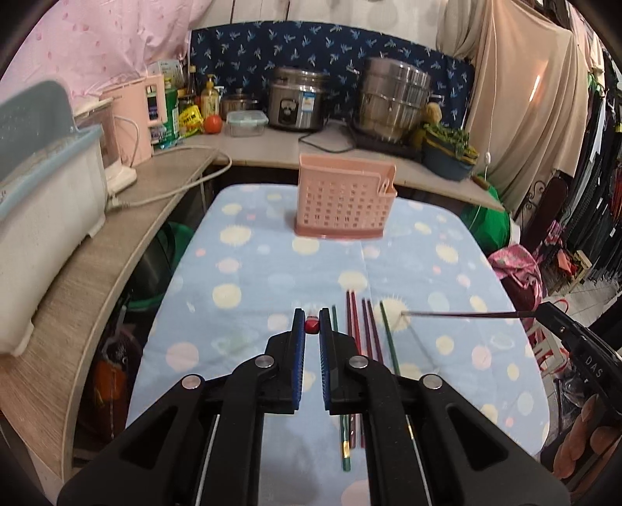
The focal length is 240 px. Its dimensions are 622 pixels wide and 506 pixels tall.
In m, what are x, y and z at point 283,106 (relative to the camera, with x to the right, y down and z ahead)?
(-0.105, -0.550, 0.776)

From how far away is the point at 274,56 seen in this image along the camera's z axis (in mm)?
841

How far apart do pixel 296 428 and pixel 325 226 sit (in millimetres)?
350

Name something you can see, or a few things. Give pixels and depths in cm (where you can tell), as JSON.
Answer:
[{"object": "rice cooker", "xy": [297, 103], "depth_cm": 76.9}, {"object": "steel pot", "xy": [393, 103], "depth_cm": 68.4}, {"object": "wooden counter", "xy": [117, 241], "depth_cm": 30.2}, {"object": "white dish rack", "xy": [47, 202]}, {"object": "blue spotted tablecloth", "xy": [264, 280], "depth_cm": 37.9}, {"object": "red chopstick", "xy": [312, 325], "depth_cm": 11.5}]

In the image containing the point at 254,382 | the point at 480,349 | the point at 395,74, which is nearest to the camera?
the point at 254,382

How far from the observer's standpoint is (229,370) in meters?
0.265

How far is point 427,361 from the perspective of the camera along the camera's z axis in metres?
0.297

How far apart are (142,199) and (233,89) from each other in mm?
936

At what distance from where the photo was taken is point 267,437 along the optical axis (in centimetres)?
21.0

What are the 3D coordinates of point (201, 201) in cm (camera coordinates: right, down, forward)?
(-34.8, -16.1, 68.7)

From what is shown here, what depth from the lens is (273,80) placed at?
0.750 m

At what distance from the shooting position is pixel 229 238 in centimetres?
44.1

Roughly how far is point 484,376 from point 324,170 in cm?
43.4

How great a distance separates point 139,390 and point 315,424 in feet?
0.762

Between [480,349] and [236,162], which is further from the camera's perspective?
[236,162]

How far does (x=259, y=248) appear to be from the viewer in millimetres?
431

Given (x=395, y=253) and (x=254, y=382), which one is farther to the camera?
(x=395, y=253)

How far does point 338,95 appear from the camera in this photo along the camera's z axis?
3.309 ft
